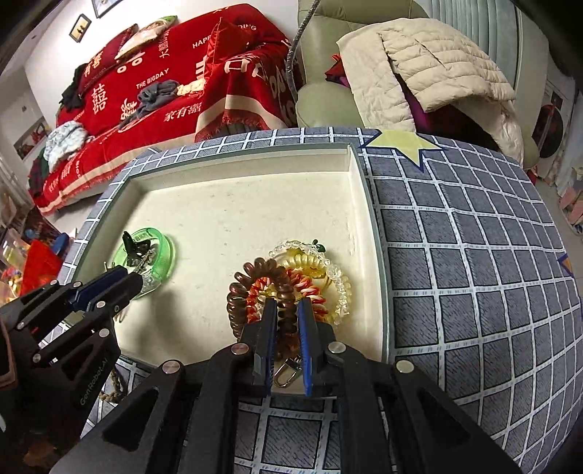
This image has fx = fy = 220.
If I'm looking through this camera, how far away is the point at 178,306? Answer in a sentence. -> The point at 178,306 has a depth from the camera of 16.3 cm.
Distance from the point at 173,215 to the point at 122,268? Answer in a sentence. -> Measured point to point, the point at 122,268 and the point at 173,215 are 9.5 cm apart.
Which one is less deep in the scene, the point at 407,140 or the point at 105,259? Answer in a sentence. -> From the camera's viewpoint, the closer of the point at 407,140 and the point at 105,259 is the point at 105,259.
